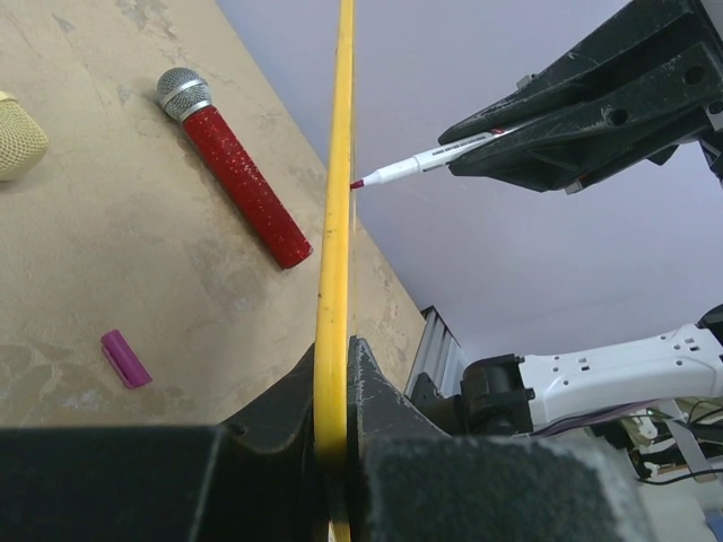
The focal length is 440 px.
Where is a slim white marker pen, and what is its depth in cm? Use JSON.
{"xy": [433, 158], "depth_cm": 22.3}
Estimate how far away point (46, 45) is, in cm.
36.2
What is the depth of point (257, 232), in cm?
47.6
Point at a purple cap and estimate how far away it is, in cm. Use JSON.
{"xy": [124, 360], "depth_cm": 28.4}
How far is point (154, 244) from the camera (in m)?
0.357
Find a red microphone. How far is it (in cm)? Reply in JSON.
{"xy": [184, 96], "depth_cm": 42.6}
